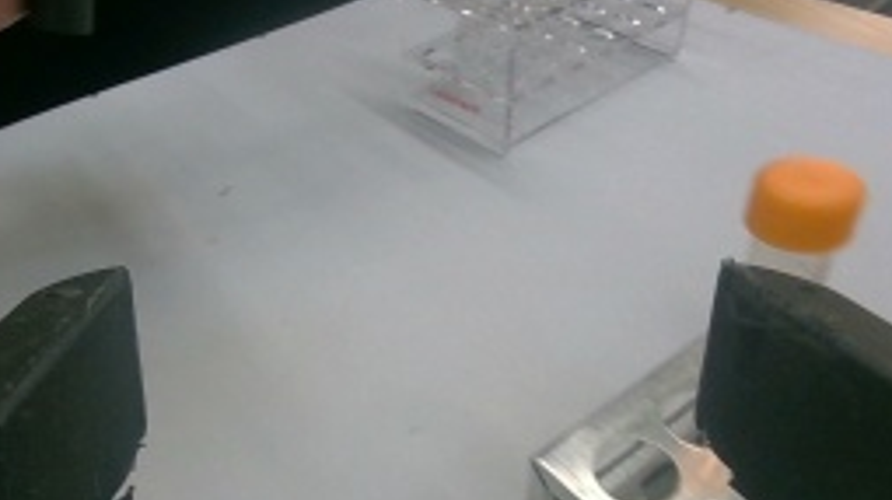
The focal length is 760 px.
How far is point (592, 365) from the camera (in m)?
0.291
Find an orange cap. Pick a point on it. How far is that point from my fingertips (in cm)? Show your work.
Where the fingertips would meet: pixel (426, 362), depth: about 11.2 cm
Orange cap: pixel (806, 197), depth: about 15.1 cm
Forward = object depth - fingertip depth = 15.1 - 11.2 = 3.9 cm
Right of the fingertips: about 7.9 cm
Down from the fingertips: about -3.1 cm
Straight-line distance = sqrt(forward^2 + right^2 + down^2) = sqrt(3.9^2 + 7.9^2 + (-3.1)^2) = 9.3 cm
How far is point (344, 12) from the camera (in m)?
0.544
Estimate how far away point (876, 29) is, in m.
0.513
